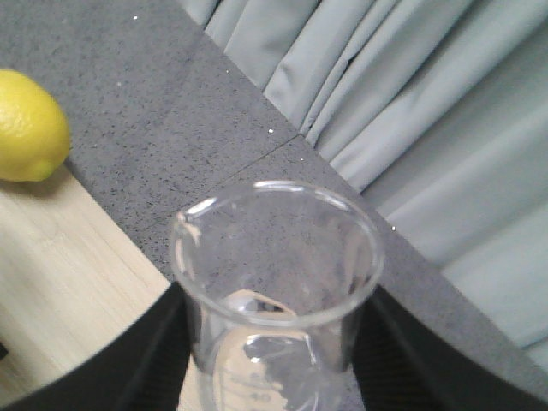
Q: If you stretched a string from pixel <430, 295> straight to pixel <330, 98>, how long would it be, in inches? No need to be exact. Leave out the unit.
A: 11
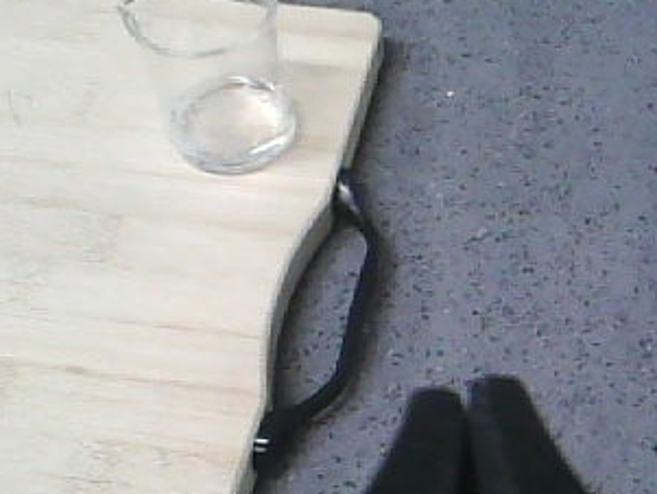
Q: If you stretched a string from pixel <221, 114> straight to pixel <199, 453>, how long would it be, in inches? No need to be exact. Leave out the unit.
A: 4
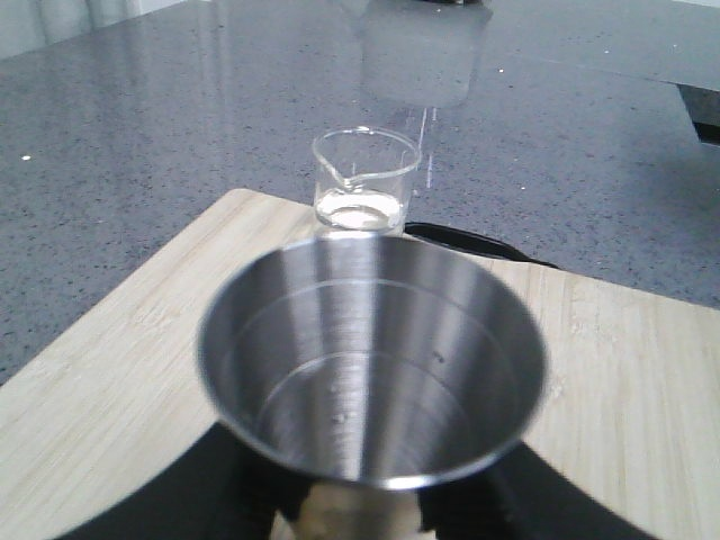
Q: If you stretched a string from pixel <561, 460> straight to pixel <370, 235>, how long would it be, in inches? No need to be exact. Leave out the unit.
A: 6
